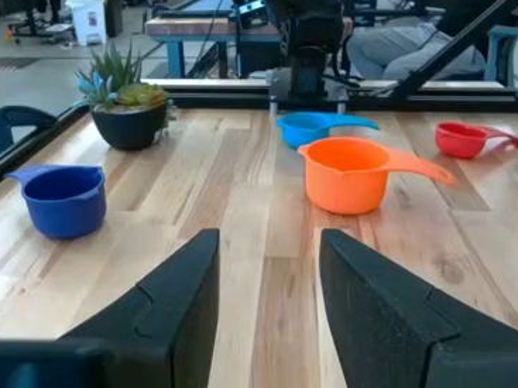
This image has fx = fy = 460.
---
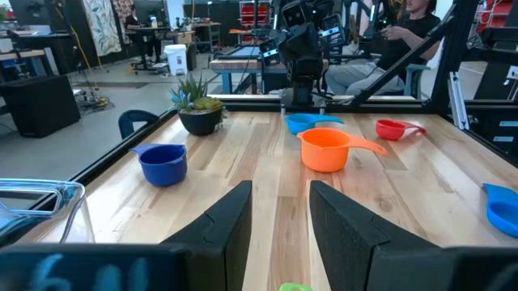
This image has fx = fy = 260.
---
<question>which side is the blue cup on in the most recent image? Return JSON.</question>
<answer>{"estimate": "left"}</answer>
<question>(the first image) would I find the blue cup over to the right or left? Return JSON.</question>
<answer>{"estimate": "left"}</answer>
